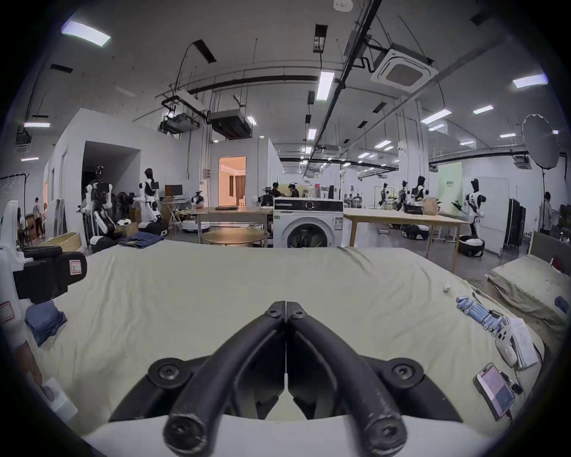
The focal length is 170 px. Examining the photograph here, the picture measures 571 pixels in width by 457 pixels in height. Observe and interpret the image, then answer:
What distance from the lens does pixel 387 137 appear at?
6153 mm

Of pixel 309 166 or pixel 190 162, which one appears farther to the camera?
pixel 309 166

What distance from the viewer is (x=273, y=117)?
7.572m

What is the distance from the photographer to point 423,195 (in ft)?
10.003

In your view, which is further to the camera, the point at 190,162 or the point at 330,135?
the point at 330,135

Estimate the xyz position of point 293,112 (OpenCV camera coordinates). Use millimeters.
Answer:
(377, -5746, 7071)

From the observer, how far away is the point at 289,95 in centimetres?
564.5

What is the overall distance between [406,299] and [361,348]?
269 mm

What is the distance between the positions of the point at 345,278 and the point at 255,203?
95.27 inches

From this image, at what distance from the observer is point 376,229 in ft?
14.726

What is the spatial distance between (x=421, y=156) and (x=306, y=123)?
19.206ft

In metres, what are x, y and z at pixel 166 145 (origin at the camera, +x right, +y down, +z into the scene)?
(-3.960, -2.749, 4.279)

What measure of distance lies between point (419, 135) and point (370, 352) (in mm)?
7648

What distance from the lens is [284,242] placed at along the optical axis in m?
1.425

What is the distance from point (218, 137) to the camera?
5907 mm

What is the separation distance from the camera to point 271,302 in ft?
1.496

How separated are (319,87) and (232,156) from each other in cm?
412.9

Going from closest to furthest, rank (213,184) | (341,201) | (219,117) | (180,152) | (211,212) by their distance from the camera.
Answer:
(341,201) → (211,212) → (219,117) → (180,152) → (213,184)

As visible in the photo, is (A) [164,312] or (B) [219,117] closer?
(A) [164,312]

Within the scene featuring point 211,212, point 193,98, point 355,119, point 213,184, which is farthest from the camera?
point 355,119

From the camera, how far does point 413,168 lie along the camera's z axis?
15.928 feet

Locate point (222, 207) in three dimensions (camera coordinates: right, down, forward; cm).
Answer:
(-65.2, -22.3, 167.9)

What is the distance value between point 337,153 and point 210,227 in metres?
6.857
